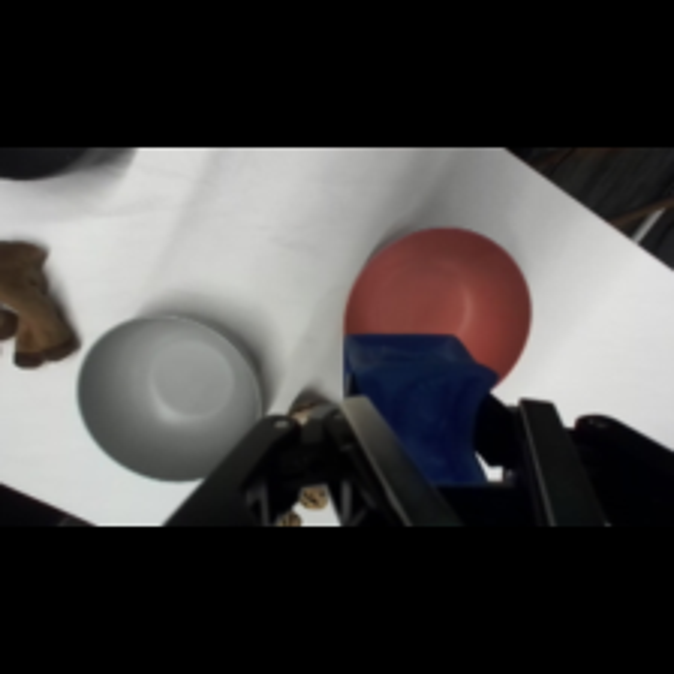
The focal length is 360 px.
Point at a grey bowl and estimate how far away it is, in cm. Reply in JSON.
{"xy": [166, 398], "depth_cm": 40.1}
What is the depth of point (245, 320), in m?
0.388
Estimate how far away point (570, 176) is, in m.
1.254
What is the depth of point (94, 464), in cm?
42.5
